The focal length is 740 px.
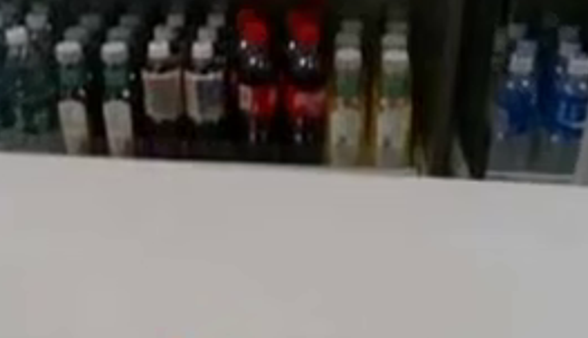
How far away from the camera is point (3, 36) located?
3.848 feet

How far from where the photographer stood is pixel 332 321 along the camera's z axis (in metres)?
0.282

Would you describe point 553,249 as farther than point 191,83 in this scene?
No

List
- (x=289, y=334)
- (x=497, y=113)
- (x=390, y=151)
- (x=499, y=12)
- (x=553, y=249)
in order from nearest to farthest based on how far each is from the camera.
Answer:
1. (x=289, y=334)
2. (x=553, y=249)
3. (x=499, y=12)
4. (x=497, y=113)
5. (x=390, y=151)

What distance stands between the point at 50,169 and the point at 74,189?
27 mm

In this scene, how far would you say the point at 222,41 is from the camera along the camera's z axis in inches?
45.42

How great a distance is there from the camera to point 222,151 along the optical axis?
116.5 centimetres

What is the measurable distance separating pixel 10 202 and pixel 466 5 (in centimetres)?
74.0

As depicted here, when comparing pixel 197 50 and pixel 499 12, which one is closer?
pixel 499 12

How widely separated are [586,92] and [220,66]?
20.90 inches

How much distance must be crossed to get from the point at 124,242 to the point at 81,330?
0.186 ft

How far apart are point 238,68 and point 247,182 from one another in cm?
76.7

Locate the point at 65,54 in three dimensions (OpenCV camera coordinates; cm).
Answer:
(-35.0, -17.4, 113.3)

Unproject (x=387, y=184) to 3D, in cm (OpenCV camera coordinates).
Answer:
(4.6, 0.8, 36.6)

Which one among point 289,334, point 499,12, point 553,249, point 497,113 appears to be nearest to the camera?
point 289,334

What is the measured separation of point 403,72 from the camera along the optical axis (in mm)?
1096

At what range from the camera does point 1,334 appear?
0.273m

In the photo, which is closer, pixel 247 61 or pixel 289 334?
pixel 289 334

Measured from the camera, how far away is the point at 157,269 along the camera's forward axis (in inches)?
12.11

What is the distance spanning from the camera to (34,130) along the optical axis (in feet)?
3.917

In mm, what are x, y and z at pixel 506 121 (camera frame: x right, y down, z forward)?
(310, -67, 1098)

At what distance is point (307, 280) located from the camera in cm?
30.2

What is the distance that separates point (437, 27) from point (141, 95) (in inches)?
18.34
